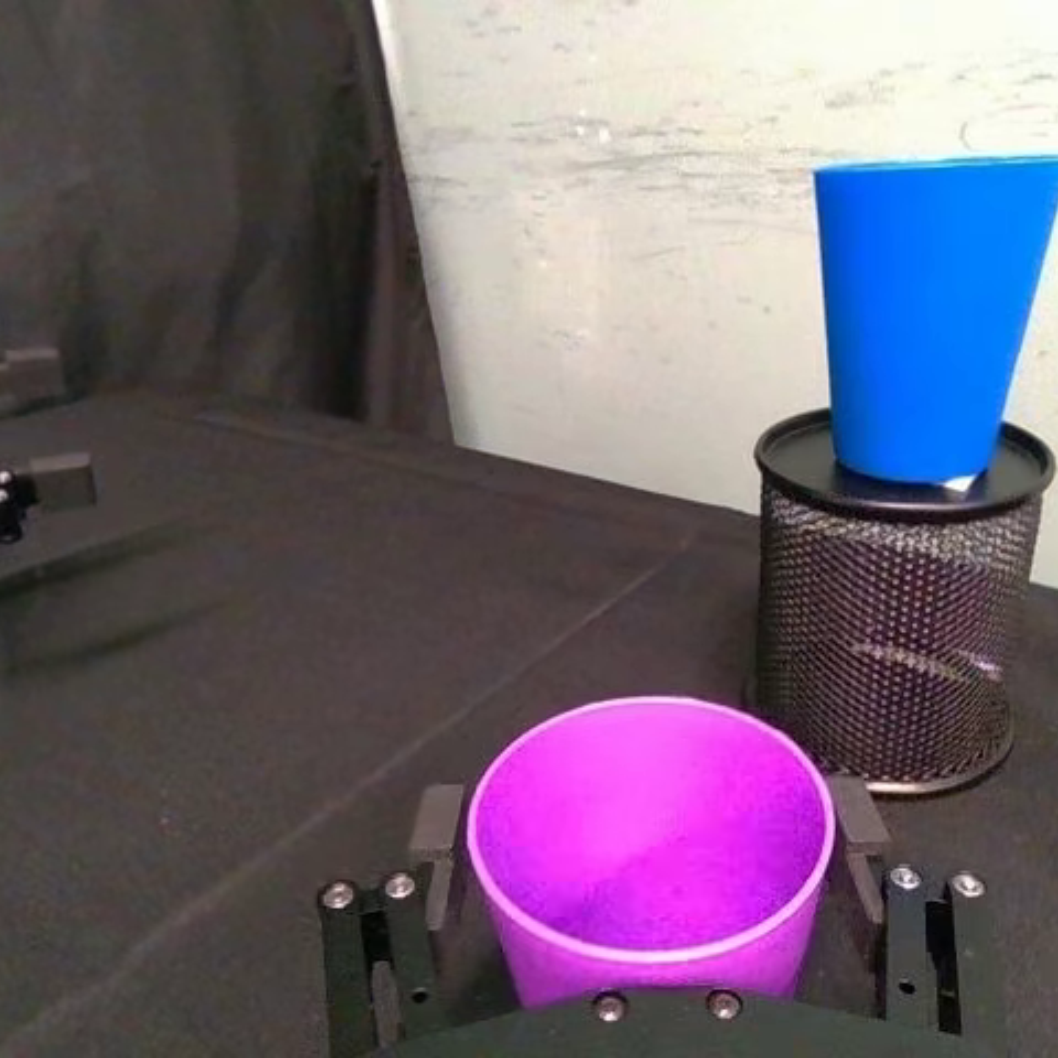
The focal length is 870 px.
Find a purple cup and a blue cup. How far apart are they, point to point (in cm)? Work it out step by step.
Purple cup: pixel (653, 836), depth ≈ 17.0 cm
Blue cup: pixel (931, 243), depth ≈ 20.6 cm
Difference in the image plane ≈ 14.6 cm
Depth difference = 20.6 − 17.0 = 3.6 cm
Total distance = √(difference in the image plane² + depth difference²) = √(14.6² + 3.6²) = 15.0 cm
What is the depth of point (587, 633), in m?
0.357
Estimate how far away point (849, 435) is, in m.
0.248
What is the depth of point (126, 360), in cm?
78.2
